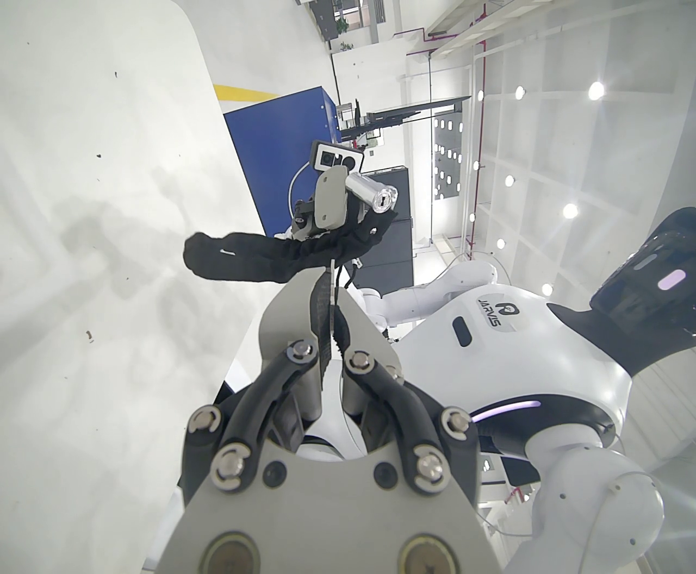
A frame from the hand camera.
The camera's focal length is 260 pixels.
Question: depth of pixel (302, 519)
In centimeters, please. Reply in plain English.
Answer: From the viewpoint of this photo, pixel (302, 519) is 5 cm away.

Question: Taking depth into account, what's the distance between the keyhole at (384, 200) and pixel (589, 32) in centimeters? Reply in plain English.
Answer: The direct distance between the keyhole at (384, 200) and pixel (589, 32) works out to 556 cm.

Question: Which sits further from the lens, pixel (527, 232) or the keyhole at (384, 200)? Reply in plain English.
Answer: Of the keyhole at (384, 200) and pixel (527, 232), the one with the larger depth is pixel (527, 232).

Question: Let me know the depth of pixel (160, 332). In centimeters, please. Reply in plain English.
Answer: Along the camera's viewing axis, pixel (160, 332) is 33 cm out.

